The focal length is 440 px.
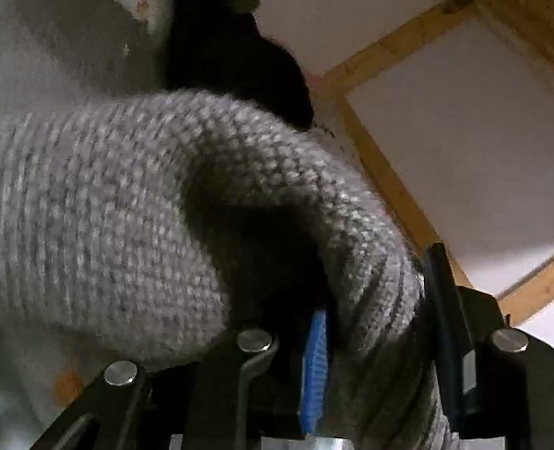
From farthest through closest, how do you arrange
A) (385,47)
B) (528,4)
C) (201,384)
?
(385,47), (528,4), (201,384)

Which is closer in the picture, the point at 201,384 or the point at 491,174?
the point at 201,384

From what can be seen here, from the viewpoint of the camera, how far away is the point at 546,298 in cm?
106.1

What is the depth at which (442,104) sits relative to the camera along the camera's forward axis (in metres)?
1.437

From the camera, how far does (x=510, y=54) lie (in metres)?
1.357

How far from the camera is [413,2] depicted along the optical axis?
58.48 inches

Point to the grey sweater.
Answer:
(57, 195)

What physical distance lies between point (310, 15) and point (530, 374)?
1.527 m

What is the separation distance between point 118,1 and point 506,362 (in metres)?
0.551

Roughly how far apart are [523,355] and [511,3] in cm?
153.0

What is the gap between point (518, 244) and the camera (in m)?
1.165

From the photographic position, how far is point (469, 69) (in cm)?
142.3

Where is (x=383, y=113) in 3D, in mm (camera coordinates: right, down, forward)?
(386, -408, 1540)

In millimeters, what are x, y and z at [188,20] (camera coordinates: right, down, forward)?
(-136, -274, 559)

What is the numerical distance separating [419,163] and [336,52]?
21.49 inches

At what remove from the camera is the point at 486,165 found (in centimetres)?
129.3

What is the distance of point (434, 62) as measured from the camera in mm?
1503
